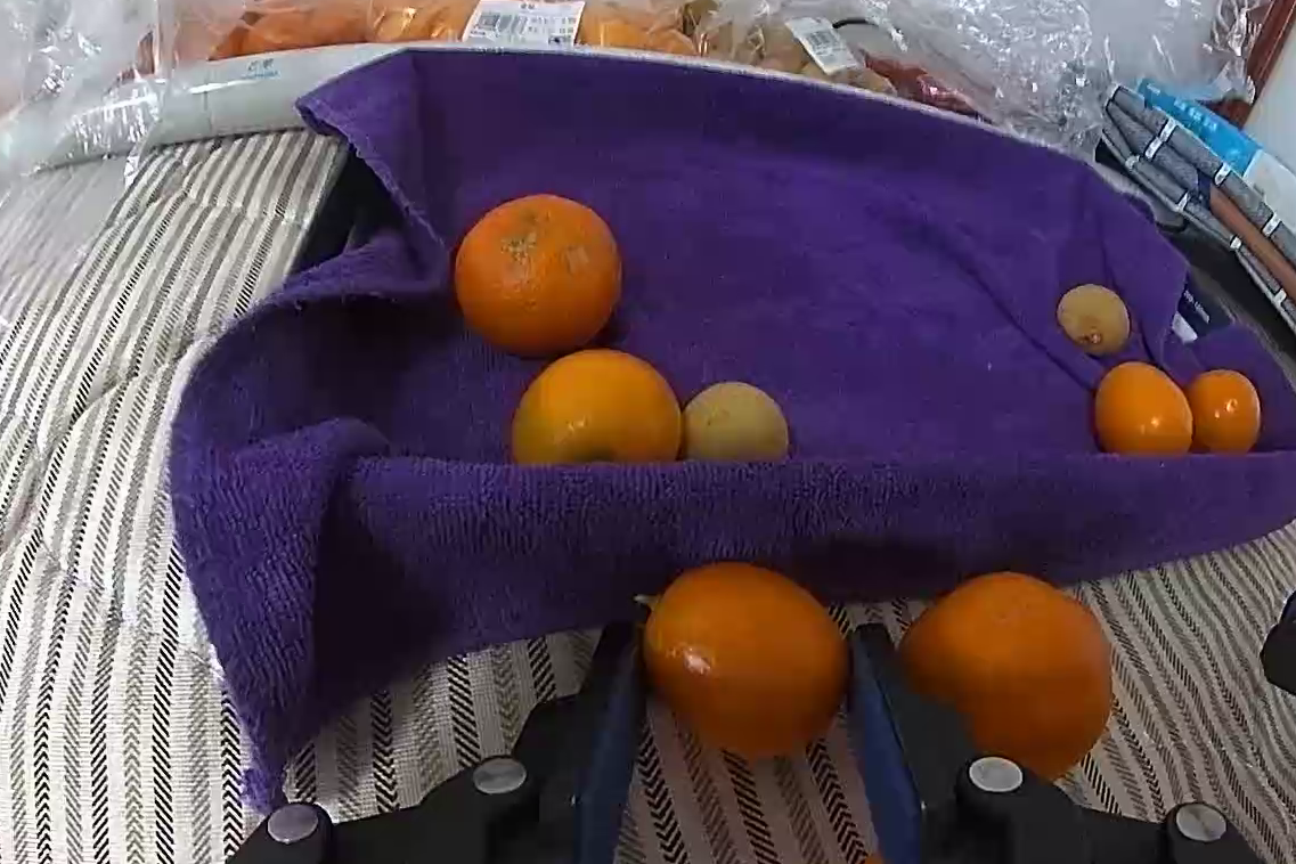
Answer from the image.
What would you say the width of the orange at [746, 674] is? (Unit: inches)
Approx. 1.4 in.

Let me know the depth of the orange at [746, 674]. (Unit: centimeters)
Approx. 10.6 cm.

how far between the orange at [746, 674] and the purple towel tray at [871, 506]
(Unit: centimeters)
Approx. 4.1 cm.

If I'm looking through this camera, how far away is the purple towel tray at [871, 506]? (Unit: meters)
Approx. 0.129 m.

